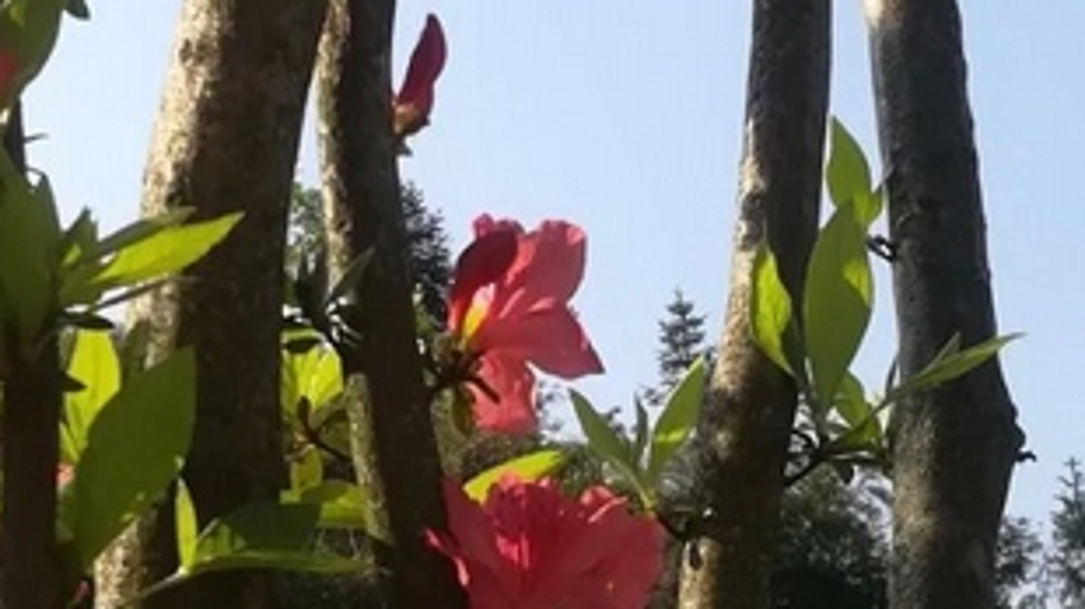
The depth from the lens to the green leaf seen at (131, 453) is 61.2 centimeters.
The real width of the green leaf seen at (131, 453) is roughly 1.7 centimeters.
